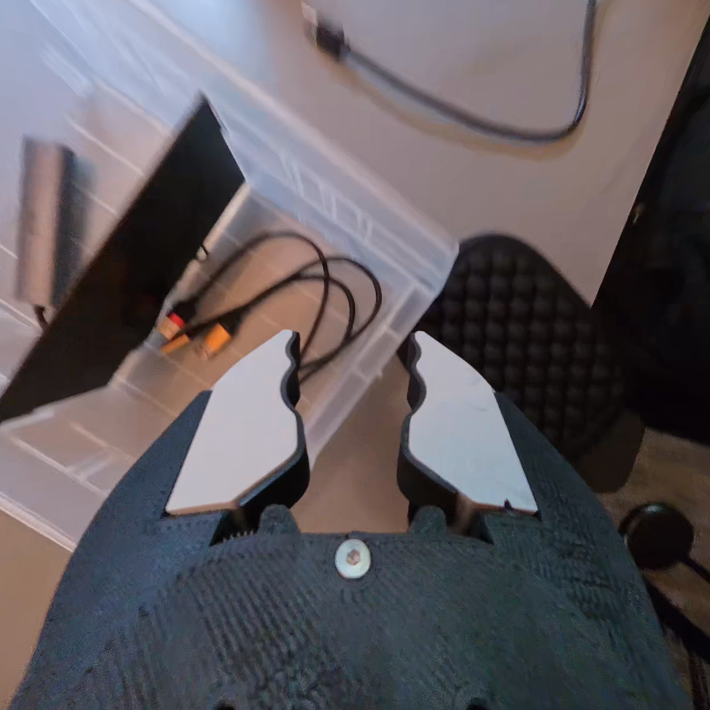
Is the separation between the point at (661,340) and the camera under 20 centimeters? no
Please identify which of the point at (226,118) and the point at (568,247) is nearest the camera. Answer in a sentence. That's the point at (226,118).
Estimate how far from the lens the point at (332,413) is. Give it in cm. No need to be exact. Tell me briefly. 20 centimeters.
